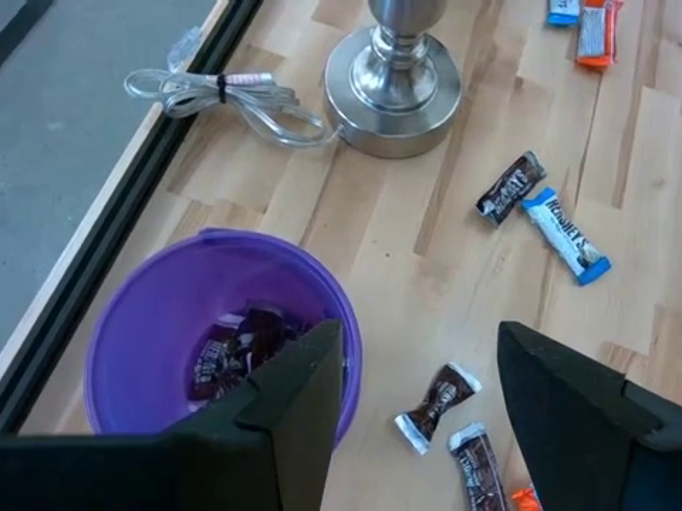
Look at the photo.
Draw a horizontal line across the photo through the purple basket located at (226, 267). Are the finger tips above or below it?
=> below
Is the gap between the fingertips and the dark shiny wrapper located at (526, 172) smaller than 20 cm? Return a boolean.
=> false
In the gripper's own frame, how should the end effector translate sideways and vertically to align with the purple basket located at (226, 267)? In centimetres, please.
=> left: 11.2 cm, then down: 5.3 cm
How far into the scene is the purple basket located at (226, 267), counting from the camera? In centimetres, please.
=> 30.2 cm
